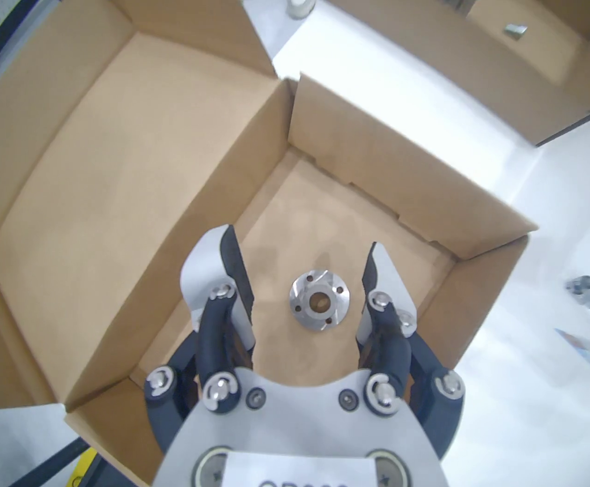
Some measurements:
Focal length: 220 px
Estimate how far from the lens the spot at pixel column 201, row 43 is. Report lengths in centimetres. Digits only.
18.4
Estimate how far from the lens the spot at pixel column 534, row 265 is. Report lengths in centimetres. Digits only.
21.1
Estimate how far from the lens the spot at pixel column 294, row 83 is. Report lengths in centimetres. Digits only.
17.1
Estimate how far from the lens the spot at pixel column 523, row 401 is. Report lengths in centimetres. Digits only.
19.7
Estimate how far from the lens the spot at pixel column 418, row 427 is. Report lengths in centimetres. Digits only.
5.2
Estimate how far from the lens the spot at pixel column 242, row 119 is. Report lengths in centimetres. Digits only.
16.7
